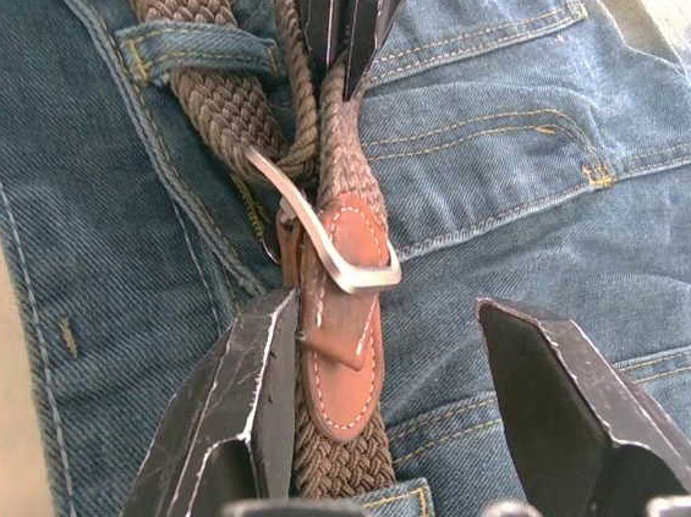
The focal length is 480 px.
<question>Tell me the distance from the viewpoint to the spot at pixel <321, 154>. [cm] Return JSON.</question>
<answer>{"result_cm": 12.4}</answer>
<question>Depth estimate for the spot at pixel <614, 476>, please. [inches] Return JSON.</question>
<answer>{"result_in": 2.3}</answer>
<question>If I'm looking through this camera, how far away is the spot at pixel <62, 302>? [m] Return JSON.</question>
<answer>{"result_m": 0.107}</answer>
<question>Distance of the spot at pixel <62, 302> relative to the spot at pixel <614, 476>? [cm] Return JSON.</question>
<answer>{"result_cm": 10.9}</answer>
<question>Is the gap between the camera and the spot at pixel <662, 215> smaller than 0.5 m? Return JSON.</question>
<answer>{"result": true}</answer>
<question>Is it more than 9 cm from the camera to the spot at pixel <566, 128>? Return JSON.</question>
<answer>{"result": true}</answer>
